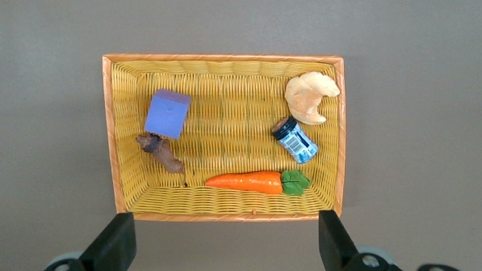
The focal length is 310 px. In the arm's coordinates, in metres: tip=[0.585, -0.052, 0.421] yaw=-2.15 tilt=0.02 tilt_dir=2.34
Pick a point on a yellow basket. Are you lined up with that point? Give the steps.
Yellow basket: at (236, 91)
Going straight down, the gripper lands at: (241, 104)
Error right in the image ≈ -0.008 m
Error up in the image ≈ 0.023 m
Image right, in the arm's axes = (cos(yaw), sin(yaw)) = (cos(-2.15), sin(-2.15)) = (-0.547, -0.837)
Image up, in the arm's axes = (-sin(yaw), cos(yaw)) = (0.837, -0.547)
Move = error right × image right + error up × image up = -0.008 × (-0.547, -0.837) + 0.023 × (0.837, -0.547) = (0.024, -0.006) m
Target = tip + move = (0.585, -0.052) + (0.024, -0.006) = (0.609, -0.058) m
Distance to move = √(0.024² + (-0.006)²) = 0.025 m
Lined up (within 0.02 m)? 0.025 ≥ 0.02, so no
